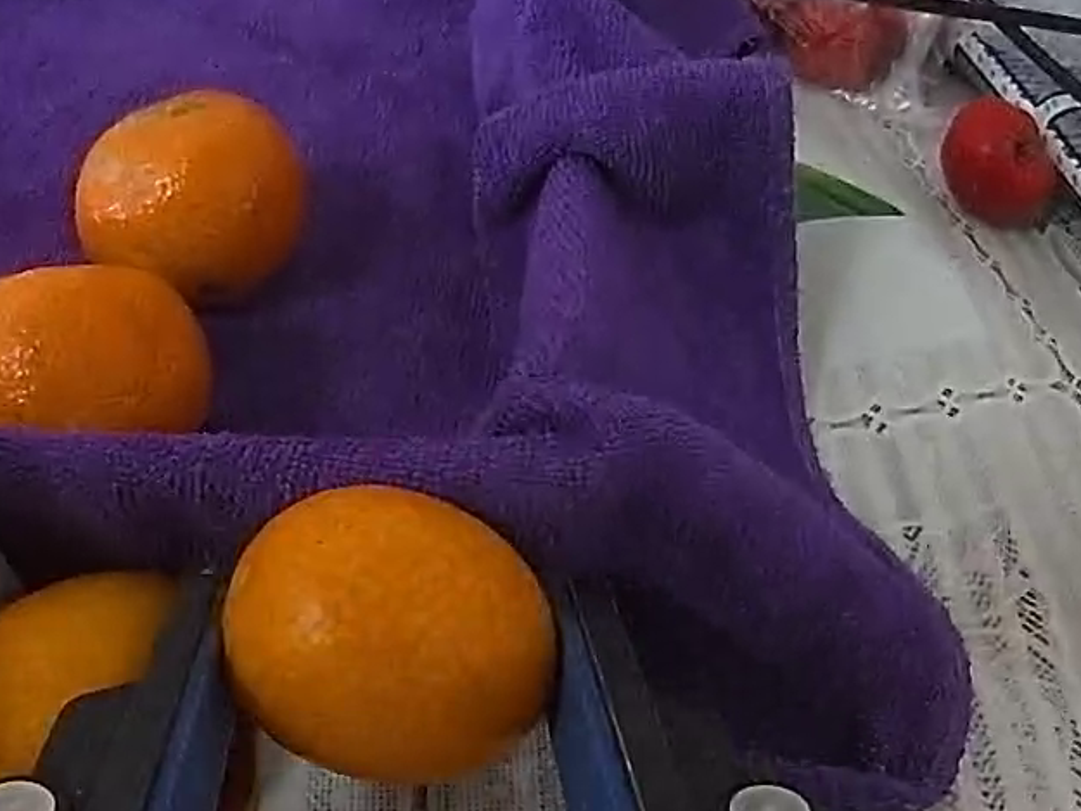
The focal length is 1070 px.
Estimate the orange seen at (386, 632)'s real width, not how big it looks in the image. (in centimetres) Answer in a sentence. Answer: Measured across, the orange seen at (386, 632) comes to 3.4 centimetres.
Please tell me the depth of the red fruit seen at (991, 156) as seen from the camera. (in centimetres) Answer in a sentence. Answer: The distance between the lens and the red fruit seen at (991, 156) is 20.1 centimetres.
